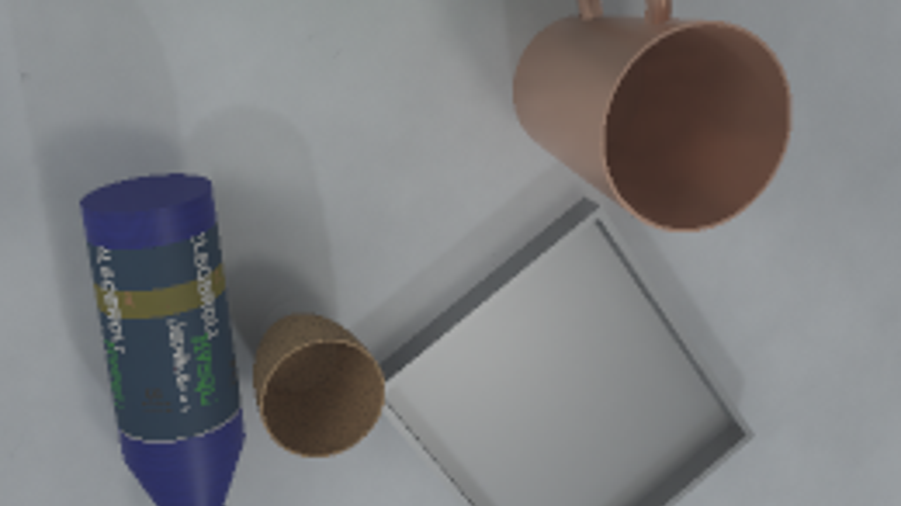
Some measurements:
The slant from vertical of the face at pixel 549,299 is 90 deg.
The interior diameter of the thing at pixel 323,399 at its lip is 5.2 centimeters.
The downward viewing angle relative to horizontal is 63 deg.
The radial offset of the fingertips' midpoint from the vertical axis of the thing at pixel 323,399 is 16.4 centimeters.
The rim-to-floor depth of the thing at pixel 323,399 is 4.9 centimeters.
